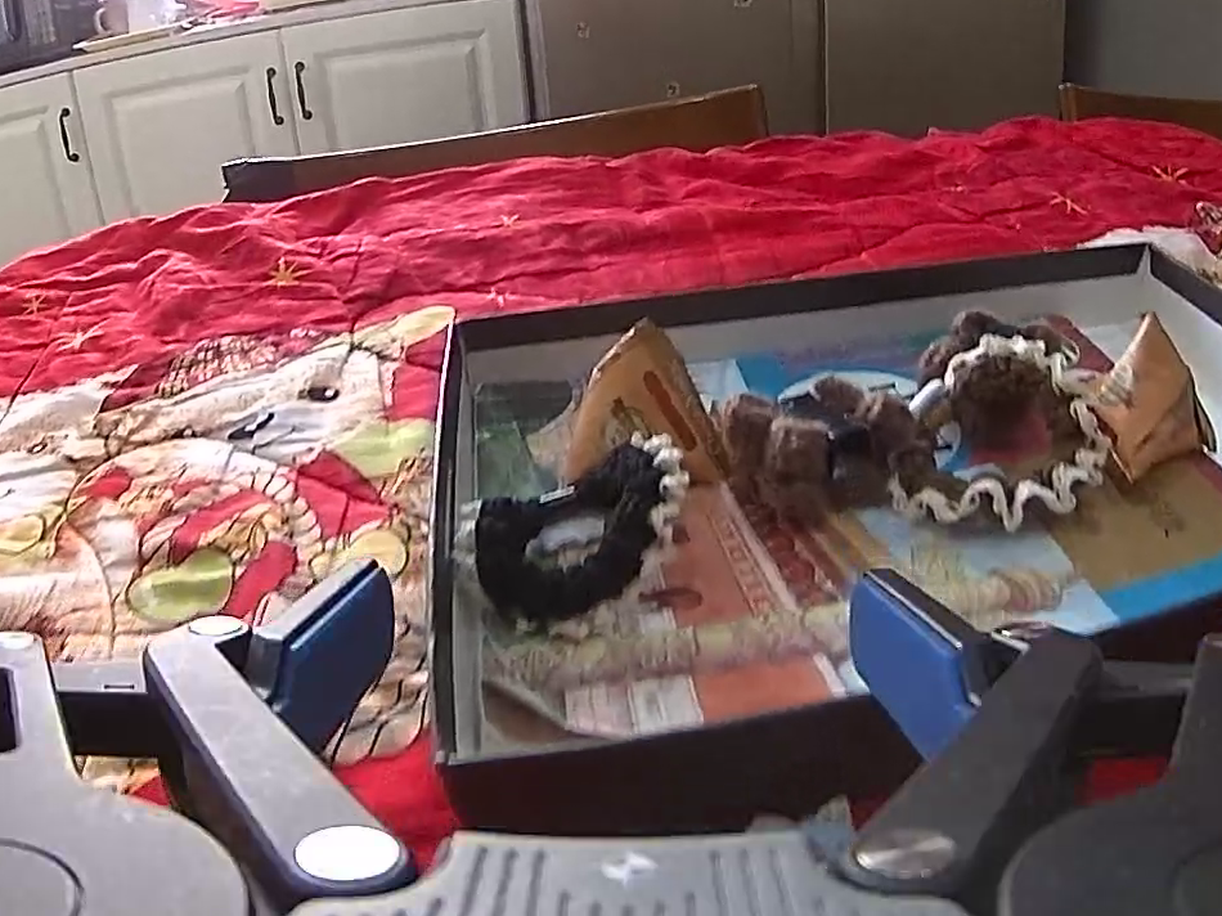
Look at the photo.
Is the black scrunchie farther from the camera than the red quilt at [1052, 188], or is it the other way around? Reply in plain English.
Looks like the red quilt.
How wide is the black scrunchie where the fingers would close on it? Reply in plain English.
I'd estimate 5.3 cm.
